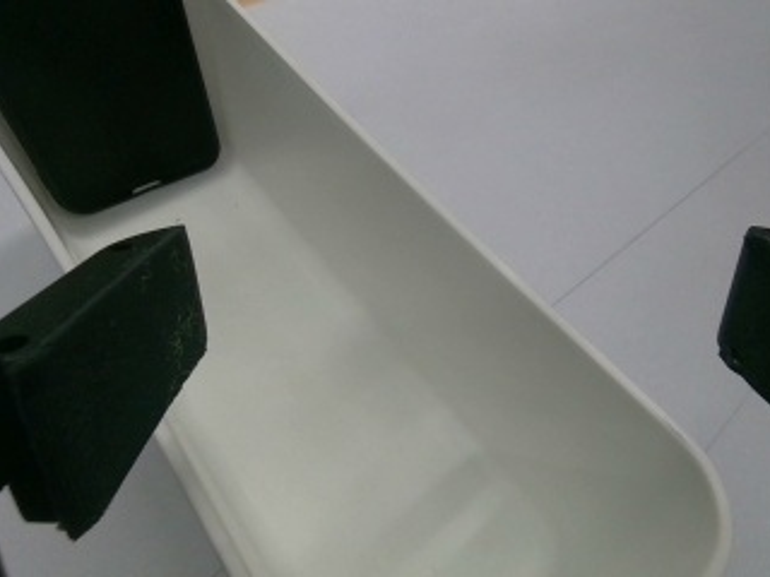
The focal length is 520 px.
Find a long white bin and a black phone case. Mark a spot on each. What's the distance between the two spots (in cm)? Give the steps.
Long white bin: at (405, 436), depth ≈ 20.9 cm
Black phone case: at (85, 66), depth ≈ 20.6 cm
Offset across the image ≈ 19.5 cm
Depth offset = 20.9 - 20.6 = 0.3 cm
Straight-line distance = sqrt(offset across the image^2 + depth offset^2) = sqrt(19.5^2 + 0.3^2) = 19.5 cm
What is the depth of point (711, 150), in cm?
35.0
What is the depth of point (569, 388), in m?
0.15
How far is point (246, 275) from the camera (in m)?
0.24
